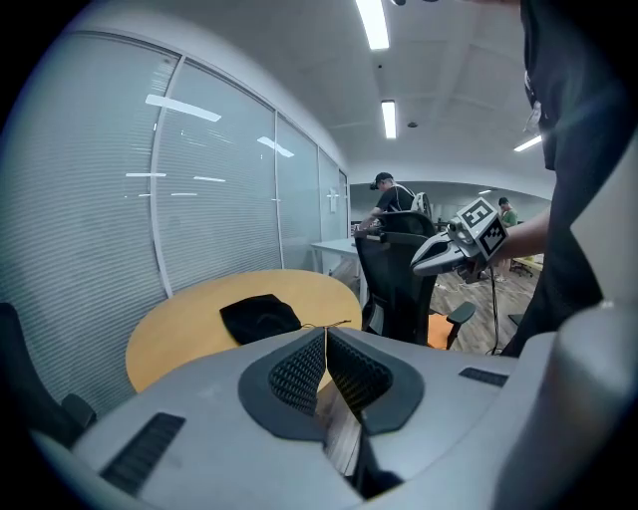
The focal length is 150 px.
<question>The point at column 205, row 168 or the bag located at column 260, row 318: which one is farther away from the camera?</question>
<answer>The point at column 205, row 168.</answer>
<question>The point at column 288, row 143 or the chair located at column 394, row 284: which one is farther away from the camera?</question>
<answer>The point at column 288, row 143.</answer>
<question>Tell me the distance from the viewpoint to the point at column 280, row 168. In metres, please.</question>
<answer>1.498 metres.</answer>
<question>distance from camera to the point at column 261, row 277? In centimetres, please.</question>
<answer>92.6 centimetres.</answer>
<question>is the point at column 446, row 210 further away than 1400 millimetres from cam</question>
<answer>Yes.</answer>
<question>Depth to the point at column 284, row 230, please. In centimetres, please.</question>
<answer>165.3 centimetres.</answer>
